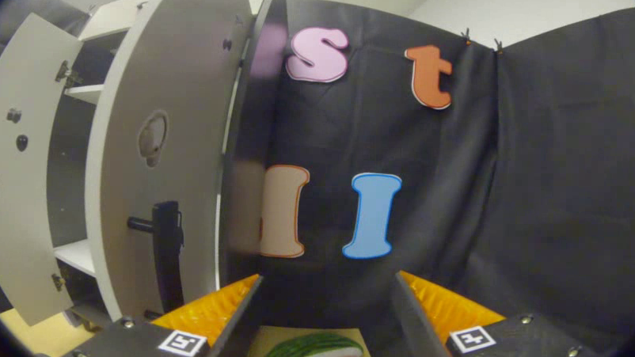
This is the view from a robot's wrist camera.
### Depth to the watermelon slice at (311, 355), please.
around 0.514 m

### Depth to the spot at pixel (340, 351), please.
around 0.550 m

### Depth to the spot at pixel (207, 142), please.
around 0.295 m

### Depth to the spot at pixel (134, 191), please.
around 0.154 m

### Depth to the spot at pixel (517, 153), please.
around 0.687 m

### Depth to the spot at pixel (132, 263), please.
around 0.147 m

